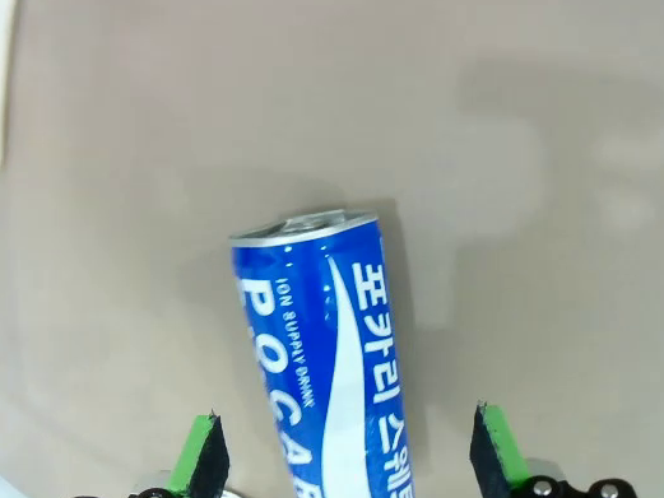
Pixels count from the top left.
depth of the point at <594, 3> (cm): 12
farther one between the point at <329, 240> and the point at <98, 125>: point at <98, 125>
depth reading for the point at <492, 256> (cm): 16
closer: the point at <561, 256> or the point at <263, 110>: point at <561, 256>
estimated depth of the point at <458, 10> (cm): 14
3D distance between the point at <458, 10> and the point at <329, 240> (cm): 9
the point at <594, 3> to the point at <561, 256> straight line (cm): 9
